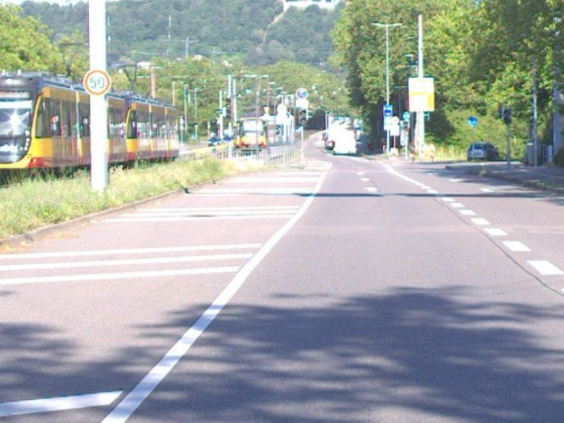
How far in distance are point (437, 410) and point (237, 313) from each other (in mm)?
7917

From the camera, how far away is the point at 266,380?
16.7 meters

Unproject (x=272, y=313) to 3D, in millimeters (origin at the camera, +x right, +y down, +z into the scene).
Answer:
(-85, 874, 22763)

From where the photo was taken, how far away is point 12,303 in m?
23.5

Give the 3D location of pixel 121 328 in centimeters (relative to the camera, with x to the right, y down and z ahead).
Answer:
(-126, 91, 2081)

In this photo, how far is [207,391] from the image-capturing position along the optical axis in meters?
16.0

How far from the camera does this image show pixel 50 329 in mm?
20680

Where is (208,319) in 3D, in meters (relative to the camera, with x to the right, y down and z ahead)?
(-0.60, 0.89, 21.85)

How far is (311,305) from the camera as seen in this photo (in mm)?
23725

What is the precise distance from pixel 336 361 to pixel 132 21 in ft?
134

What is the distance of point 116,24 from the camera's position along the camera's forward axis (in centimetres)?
5829

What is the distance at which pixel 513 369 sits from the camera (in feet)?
56.9

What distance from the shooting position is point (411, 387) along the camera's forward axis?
16103 mm

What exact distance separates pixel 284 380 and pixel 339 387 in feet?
2.30

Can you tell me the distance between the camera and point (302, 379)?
16748 millimetres

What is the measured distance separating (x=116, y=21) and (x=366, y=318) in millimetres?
36858
